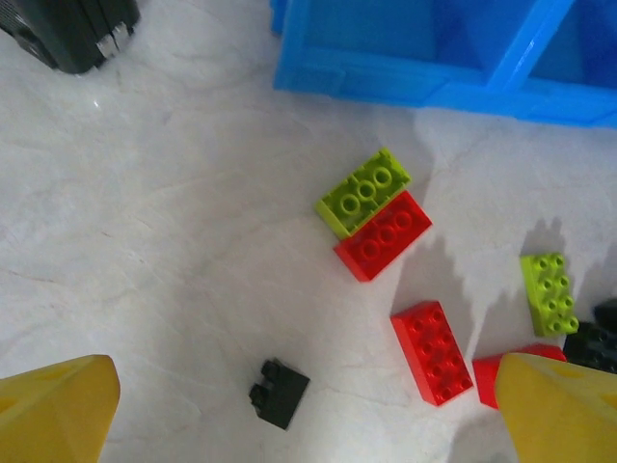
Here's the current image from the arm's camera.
Input: If the gripper's shell got scuffed by the lime green brick @ (380,178), which side, right or left in the camera's view, would the scuff most likely be on?
Output: right
Input: Which edge of the image, right or left, is the lime green brick @ (380,178) closer to than the gripper is?
Output: right
